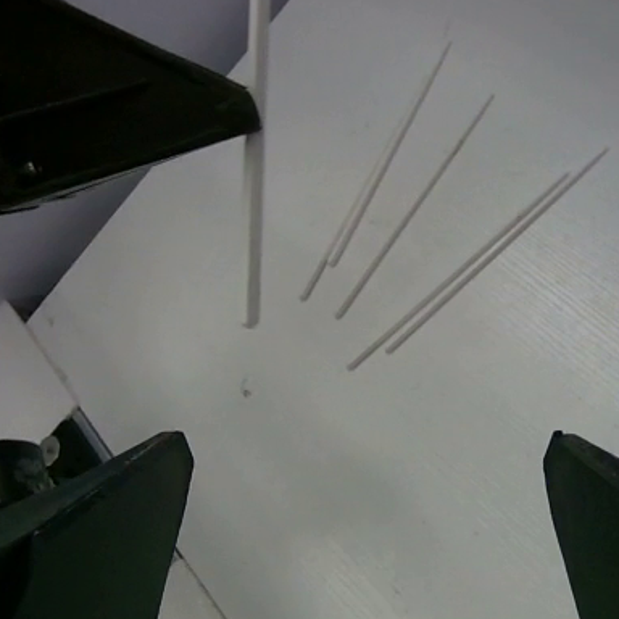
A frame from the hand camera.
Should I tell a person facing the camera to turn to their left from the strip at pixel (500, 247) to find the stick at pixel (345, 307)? no
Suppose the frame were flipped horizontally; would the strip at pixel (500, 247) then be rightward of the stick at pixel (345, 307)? no
